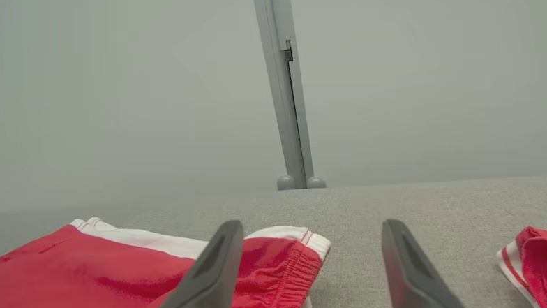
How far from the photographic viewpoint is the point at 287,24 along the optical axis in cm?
62.7

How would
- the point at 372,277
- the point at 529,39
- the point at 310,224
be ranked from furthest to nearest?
the point at 529,39 → the point at 310,224 → the point at 372,277

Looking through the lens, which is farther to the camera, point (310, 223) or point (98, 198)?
point (98, 198)

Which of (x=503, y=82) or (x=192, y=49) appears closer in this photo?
(x=503, y=82)

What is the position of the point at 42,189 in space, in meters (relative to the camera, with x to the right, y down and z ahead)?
(-0.596, 0.094, 0.932)

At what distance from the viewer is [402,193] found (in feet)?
1.188

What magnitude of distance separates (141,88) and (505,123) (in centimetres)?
70.5

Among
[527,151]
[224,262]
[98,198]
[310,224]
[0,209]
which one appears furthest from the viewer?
[0,209]

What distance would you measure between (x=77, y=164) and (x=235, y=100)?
446 millimetres

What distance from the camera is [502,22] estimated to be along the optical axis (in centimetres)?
53.7

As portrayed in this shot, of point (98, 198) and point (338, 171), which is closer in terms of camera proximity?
point (338, 171)

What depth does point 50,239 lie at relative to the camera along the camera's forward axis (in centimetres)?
34.5

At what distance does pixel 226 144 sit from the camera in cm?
75.8

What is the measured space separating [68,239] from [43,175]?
68.5cm

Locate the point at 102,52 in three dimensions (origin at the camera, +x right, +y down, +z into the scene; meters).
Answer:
(-0.337, -0.197, 0.739)

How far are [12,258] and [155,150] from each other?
1.662 ft

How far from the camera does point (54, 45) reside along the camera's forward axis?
2.482 feet

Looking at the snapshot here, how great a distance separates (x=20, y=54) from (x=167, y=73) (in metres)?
0.325

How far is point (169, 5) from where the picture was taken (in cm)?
67.2

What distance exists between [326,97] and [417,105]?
6.58 inches

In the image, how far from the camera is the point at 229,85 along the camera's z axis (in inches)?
27.77

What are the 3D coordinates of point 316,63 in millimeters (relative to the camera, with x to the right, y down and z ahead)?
(77, -160, 637)

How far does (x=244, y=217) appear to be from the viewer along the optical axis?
0.363 meters
